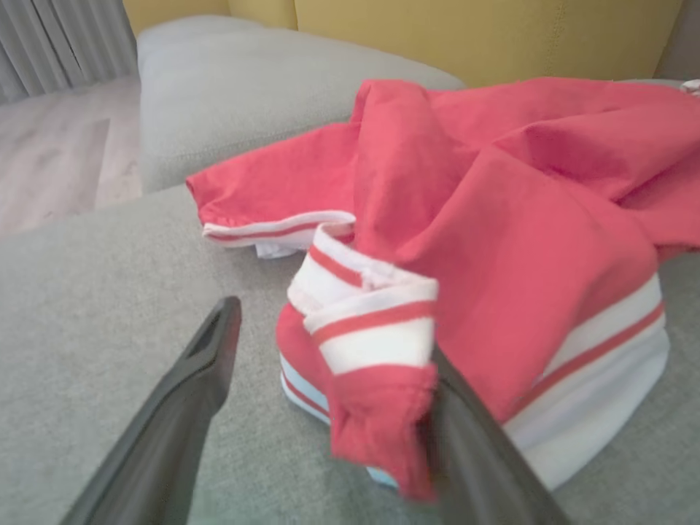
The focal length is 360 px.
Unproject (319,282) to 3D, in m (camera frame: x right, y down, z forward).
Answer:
(-0.008, 0.005, 0.095)

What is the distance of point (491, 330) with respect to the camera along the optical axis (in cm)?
10.4

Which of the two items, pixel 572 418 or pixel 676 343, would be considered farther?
pixel 676 343

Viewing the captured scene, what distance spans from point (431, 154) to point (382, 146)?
19 mm

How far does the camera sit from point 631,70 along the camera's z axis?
65.8 cm

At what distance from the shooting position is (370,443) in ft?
0.25

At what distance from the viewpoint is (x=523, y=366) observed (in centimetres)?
9.5

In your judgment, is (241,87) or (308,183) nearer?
(308,183)

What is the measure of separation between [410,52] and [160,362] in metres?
0.89

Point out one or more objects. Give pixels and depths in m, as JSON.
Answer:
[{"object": "striped cuff", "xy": [372, 321], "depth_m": 0.079}]

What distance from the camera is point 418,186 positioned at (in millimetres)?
128

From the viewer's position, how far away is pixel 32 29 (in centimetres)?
238.8

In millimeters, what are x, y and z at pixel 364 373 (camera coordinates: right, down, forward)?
(3, 24, 76)

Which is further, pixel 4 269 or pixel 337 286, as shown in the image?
pixel 4 269

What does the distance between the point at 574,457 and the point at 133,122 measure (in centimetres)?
218.2

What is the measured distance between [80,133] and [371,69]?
178.3 centimetres

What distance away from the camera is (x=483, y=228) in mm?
120

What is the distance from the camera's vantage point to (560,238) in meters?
0.12
